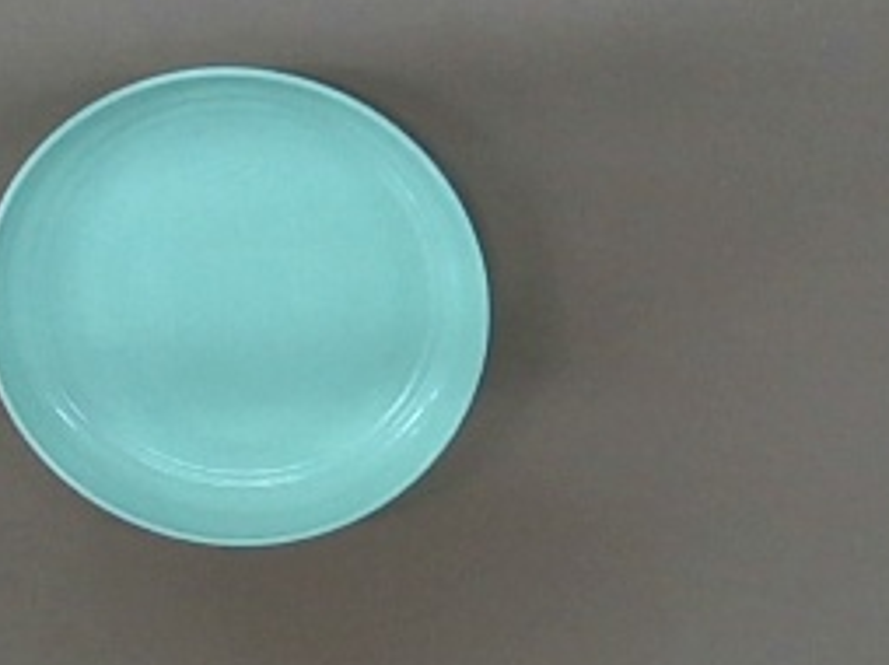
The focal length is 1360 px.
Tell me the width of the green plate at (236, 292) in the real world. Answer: 19.6 centimeters
